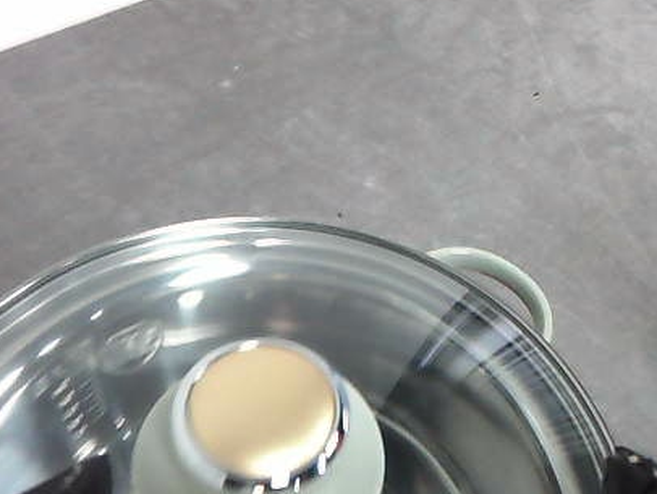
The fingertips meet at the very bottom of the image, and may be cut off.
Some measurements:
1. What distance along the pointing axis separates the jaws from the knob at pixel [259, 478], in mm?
roughly 49mm
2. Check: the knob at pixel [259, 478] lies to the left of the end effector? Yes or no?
yes
